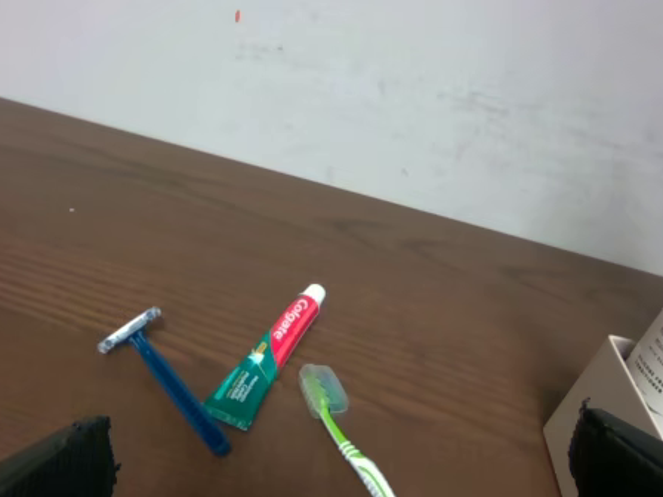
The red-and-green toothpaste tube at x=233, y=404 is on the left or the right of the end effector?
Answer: left
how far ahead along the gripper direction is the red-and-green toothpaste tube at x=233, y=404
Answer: 15.2 cm
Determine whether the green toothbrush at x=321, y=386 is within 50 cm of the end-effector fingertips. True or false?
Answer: true
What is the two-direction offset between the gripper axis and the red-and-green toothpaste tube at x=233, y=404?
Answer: left: 6.0 cm and down: 12.9 cm
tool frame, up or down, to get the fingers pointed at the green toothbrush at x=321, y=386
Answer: down
